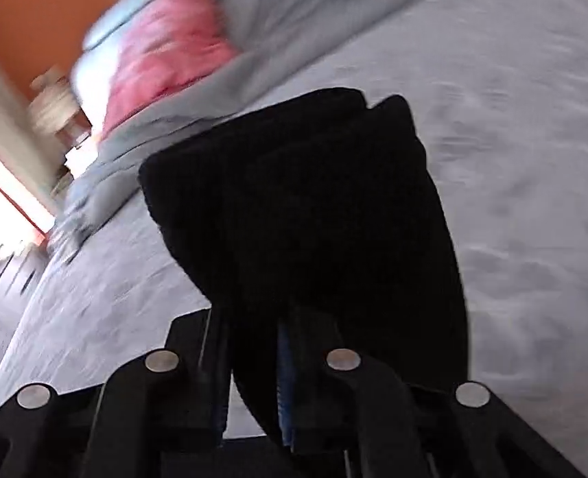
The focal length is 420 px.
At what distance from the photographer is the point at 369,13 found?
3.130ft

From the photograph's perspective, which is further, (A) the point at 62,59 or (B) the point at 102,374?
(A) the point at 62,59

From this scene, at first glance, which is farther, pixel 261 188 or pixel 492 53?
pixel 492 53

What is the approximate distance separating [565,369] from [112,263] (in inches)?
31.26

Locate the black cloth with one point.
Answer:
[311, 219]

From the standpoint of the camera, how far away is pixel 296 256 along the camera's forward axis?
0.11 m

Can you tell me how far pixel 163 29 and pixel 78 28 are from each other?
3.359ft

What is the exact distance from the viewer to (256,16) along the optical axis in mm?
1173

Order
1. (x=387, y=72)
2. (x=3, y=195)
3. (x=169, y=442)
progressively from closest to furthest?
(x=169, y=442)
(x=387, y=72)
(x=3, y=195)

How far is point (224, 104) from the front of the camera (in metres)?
1.05

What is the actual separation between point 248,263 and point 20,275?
2101 mm

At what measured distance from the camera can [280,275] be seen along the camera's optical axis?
0.11m

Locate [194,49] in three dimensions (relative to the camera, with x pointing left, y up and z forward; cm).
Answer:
(28.6, 54.9, 112.1)

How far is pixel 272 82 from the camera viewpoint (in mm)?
1011

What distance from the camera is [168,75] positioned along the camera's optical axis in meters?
1.11

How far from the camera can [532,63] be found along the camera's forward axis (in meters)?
0.47

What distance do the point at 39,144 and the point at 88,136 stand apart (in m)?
0.34

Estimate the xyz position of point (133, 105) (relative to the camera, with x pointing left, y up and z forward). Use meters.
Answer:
(0.485, 0.395, 1.171)
